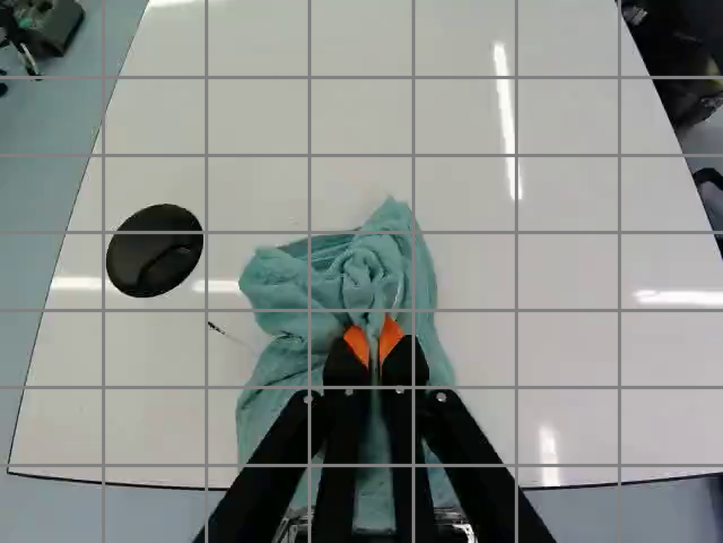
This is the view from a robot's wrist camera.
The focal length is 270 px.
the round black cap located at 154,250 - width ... 9.1 centimeters
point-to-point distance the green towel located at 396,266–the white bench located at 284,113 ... 21.6 centimeters
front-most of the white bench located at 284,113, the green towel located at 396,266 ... the green towel
